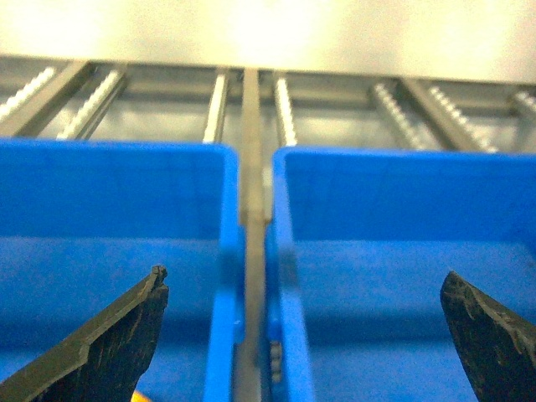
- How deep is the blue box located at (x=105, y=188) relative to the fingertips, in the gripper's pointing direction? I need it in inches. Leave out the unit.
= 11.2
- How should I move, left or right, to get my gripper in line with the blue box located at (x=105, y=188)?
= left
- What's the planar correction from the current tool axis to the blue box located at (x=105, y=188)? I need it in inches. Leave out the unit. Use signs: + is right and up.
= (-8.5, -4.3)
